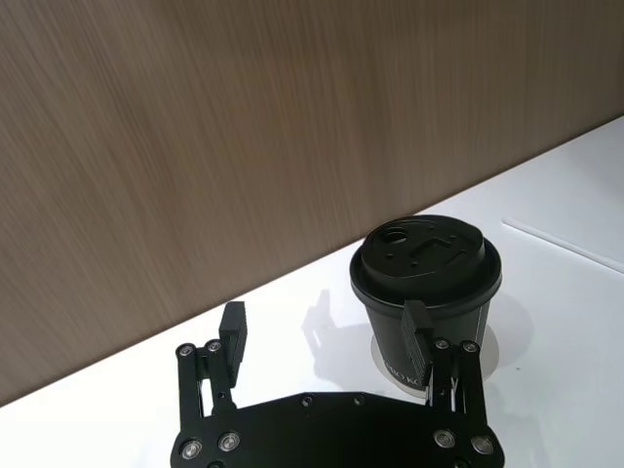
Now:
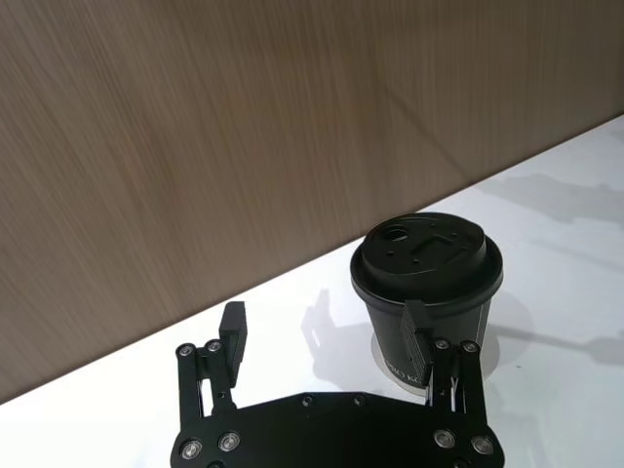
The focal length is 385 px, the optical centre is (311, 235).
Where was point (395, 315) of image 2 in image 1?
[394, 317]
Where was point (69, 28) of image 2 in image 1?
[71, 32]
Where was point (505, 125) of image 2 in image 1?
[505, 126]
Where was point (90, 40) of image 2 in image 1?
[91, 43]
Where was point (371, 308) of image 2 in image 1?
[371, 310]
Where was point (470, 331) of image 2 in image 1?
[469, 331]
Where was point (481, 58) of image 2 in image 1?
[480, 60]
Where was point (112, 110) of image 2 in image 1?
[113, 113]
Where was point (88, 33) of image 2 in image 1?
[89, 36]
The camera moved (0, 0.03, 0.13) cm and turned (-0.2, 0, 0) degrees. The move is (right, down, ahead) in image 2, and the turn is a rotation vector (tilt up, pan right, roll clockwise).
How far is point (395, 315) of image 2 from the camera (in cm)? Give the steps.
Match in image 1: (394, 317)
Lens distortion: small
With the camera's turn undone = (394, 317) rotated by (0.2, 0, 0) degrees = (394, 316)
Disparity in x = 394 - 395 = -1 px, too small to triangulate
Depth by eye ~ 20.8 cm
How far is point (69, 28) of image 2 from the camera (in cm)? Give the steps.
Match in image 1: (71, 32)
Lens distortion: small
With the camera's turn undone = (71, 32) rotated by (0.2, 0, 0) degrees = (71, 30)
Disparity in x = 71 - 69 = 2 px, too small to triangulate
Depth by eye ~ 26.4 cm
